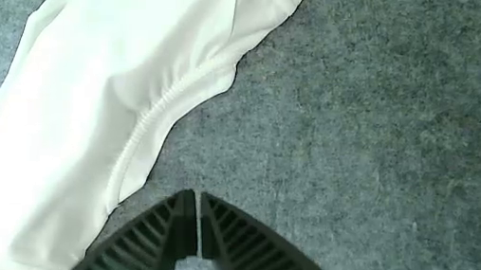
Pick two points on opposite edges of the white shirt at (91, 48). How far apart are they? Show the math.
Physical size ≈ 11.9 cm
Edge pixels: (41, 5), (176, 121)
Size in the image = √((176 − 41)² + (121 − 5)²) = 178 px
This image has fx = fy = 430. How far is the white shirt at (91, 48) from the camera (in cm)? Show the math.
Distance from the camera = focal length × physical size ÷ size in the image = 430 × 11.9 ÷ 178 = 28.7 cm
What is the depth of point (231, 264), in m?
0.096
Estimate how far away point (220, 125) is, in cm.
30.7
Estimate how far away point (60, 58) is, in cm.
27.0
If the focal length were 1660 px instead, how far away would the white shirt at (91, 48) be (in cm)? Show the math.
Distance from the camera = focal length × physical size ÷ size in the image = 1660 × 11.9 ÷ 178 = 111.0 cm
